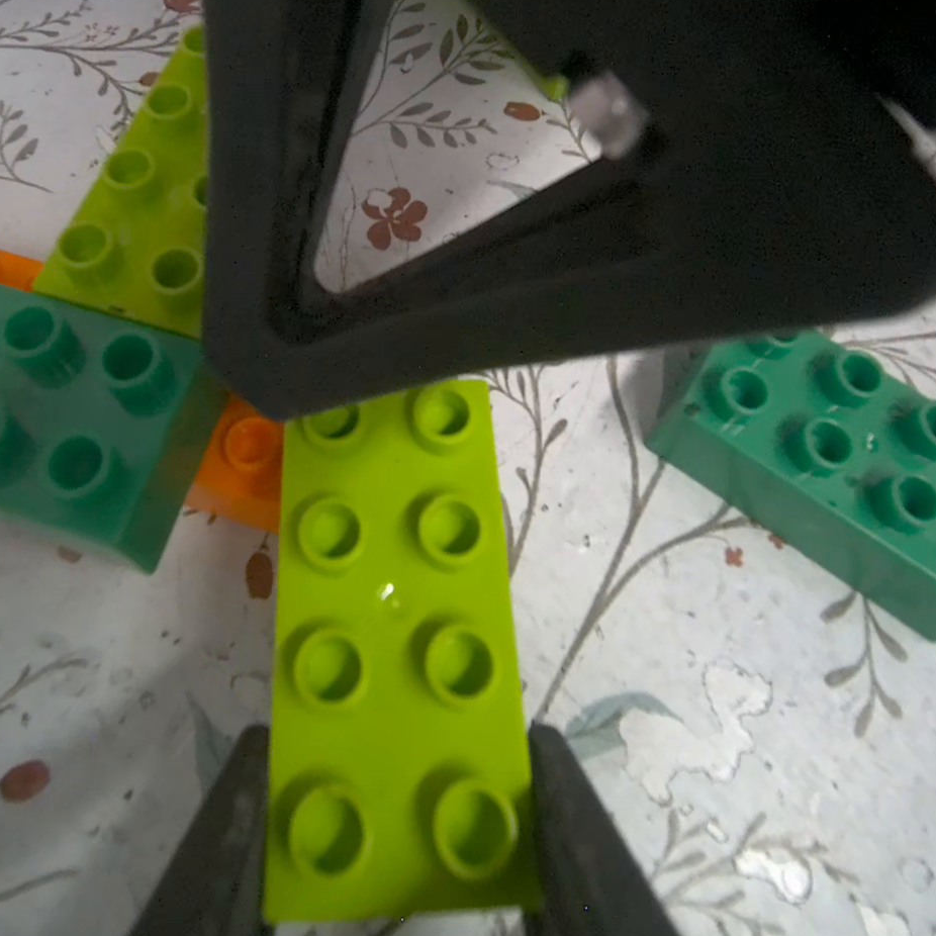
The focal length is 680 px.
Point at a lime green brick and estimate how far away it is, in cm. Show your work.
Pixel: (400, 767)
Edge pixels: (276, 659), (514, 643)
Size in the image = sqrt((514 - 276)^2 + (659 - 643)^2) = 239 px
Physical size ≈ 2.9 cm
Depth = focal length * physical size / size in the image = 680 * 2.9 / 239 = 8.3 cm
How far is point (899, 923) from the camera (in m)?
0.108
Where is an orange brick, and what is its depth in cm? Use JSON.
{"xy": [225, 480], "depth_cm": 11.1}
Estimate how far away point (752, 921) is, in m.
0.108
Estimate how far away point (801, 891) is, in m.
0.109
